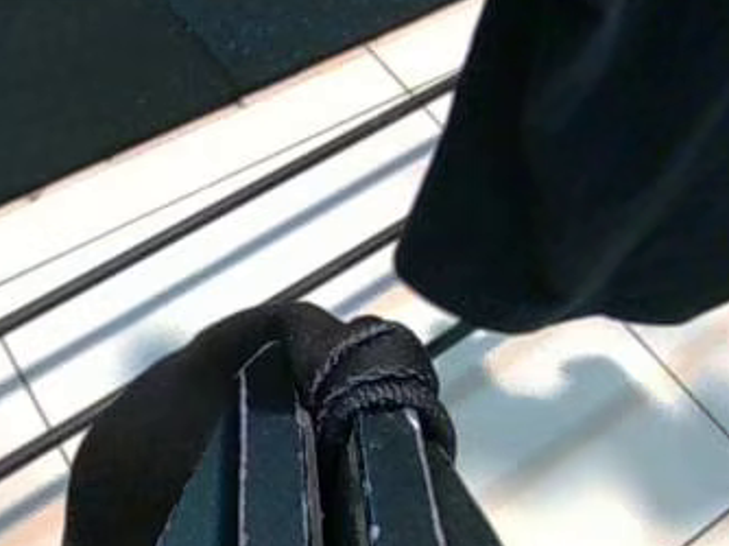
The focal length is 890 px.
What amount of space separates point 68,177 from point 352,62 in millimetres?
358

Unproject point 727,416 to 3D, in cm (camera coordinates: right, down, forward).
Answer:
(35.2, 14.0, 92.3)

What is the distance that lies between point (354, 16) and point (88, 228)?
1.385 ft

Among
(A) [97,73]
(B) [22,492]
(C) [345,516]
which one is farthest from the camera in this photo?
(A) [97,73]

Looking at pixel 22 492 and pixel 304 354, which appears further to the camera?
pixel 22 492

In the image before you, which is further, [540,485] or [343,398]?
[540,485]

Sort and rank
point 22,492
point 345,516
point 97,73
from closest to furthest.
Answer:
point 345,516 → point 22,492 → point 97,73

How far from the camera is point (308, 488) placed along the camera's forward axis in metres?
0.078

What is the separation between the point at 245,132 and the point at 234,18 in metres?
0.163

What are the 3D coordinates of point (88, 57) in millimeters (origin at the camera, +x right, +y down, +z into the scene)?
(-310, -242, 963)

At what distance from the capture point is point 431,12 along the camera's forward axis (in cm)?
109.9

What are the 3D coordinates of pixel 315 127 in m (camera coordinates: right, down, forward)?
(-0.056, -0.160, 0.981)

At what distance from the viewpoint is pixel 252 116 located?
3.191 feet

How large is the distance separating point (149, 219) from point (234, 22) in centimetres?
28.6

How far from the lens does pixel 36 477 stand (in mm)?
744

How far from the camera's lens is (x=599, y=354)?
36.62 inches

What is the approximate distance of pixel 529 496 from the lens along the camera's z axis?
33.17 inches

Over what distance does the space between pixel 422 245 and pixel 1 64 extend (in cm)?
57.9

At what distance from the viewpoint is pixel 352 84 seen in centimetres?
102.3

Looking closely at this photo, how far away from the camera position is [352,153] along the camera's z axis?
38.61 inches

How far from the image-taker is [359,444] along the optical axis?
3.25 inches

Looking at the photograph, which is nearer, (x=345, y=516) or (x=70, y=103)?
(x=345, y=516)

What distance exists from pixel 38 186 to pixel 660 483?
2.202ft
